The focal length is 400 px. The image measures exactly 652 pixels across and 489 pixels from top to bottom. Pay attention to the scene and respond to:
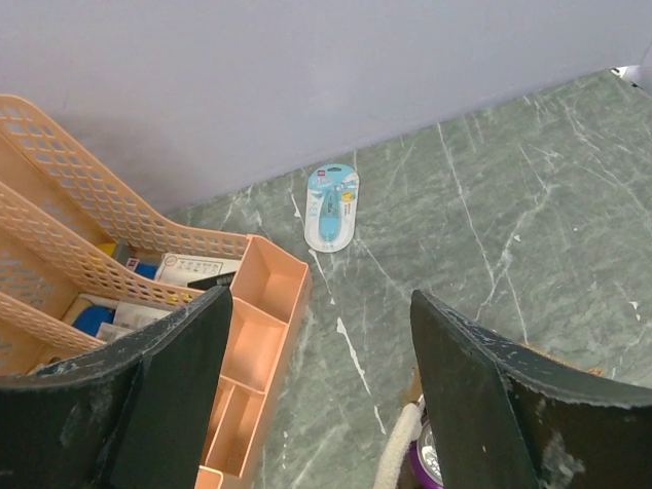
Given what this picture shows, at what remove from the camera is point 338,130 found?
62.9cm

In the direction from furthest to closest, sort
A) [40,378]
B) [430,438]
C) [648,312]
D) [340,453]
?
1. [648,312]
2. [340,453]
3. [430,438]
4. [40,378]

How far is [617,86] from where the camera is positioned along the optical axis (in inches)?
26.52

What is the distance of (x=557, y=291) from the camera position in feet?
1.582

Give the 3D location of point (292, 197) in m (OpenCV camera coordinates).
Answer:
(-0.051, -0.072, 0.622)

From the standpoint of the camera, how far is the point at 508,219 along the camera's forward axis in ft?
1.804

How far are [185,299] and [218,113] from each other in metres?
0.251

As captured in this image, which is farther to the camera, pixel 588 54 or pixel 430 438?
pixel 588 54

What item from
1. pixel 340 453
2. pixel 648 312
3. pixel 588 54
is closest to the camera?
pixel 340 453

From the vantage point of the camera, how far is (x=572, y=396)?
0.058 metres

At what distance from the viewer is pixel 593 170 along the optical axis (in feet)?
1.904

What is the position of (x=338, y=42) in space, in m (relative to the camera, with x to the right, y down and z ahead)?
(0.017, -0.260, 0.518)

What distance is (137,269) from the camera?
54.1 cm

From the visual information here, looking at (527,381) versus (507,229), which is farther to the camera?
(507,229)

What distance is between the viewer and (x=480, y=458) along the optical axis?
0.082 metres

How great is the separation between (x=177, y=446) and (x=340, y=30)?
524mm

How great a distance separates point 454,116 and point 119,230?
0.553 meters

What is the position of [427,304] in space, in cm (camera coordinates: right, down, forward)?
(3.2, 1.9, 12.6)

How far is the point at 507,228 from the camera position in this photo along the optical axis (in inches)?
21.32

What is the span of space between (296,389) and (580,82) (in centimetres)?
68.9

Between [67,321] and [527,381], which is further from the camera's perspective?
[67,321]

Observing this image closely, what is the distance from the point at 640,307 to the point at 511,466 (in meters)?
0.508

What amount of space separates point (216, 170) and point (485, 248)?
0.403 meters
